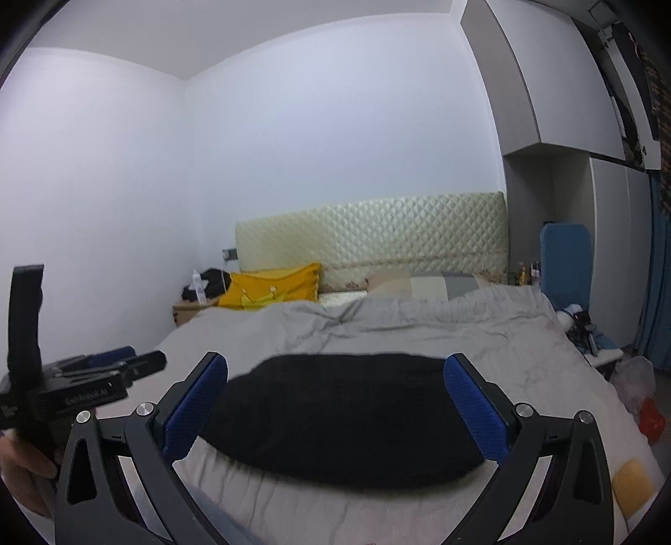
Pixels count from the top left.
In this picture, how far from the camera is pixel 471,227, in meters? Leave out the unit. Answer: 1.310
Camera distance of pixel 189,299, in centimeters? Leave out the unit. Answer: 166.0
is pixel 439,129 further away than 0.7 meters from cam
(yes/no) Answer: yes
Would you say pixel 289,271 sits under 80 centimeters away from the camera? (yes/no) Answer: no
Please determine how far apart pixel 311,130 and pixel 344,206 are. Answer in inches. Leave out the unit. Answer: 22.6
